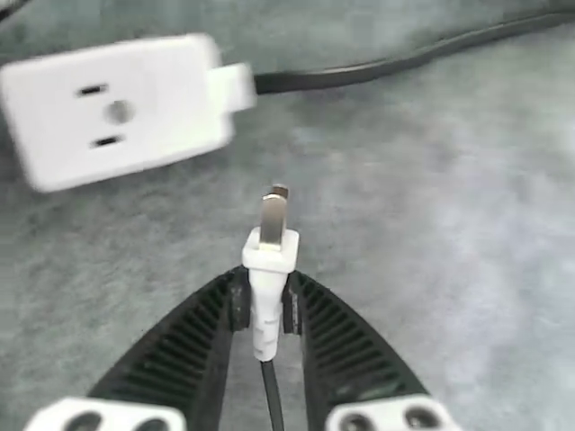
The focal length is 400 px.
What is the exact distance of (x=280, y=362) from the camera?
0.469ft

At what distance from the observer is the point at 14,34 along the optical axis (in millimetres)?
107

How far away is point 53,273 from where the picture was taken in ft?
0.398

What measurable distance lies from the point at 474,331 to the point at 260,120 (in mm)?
115

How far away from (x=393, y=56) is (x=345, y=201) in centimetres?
4.8

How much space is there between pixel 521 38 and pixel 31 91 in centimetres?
14.8

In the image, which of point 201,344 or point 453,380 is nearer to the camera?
point 201,344

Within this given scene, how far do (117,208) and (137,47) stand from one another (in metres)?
0.047

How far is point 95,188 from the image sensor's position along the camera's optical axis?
0.392 feet

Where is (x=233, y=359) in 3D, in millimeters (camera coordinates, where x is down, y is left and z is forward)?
(49, 18, 139)

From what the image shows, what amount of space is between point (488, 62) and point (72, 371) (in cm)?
16.7

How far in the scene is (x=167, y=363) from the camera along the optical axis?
8.5cm

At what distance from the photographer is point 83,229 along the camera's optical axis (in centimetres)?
12.1

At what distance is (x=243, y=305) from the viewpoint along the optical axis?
4.65 inches

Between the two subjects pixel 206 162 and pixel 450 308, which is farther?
pixel 450 308

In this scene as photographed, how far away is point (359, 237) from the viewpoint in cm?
13.9

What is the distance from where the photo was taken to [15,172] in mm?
114

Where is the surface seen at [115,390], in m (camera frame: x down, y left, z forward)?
(0.032, 0.032, 0.076)

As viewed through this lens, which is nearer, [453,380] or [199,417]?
[199,417]

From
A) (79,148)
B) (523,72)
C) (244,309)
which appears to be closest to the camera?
(79,148)

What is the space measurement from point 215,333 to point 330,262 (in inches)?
2.06

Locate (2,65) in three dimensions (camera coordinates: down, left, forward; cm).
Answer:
(-3.9, 7.5, 10.8)

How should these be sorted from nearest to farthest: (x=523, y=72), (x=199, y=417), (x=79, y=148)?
(x=199, y=417), (x=79, y=148), (x=523, y=72)
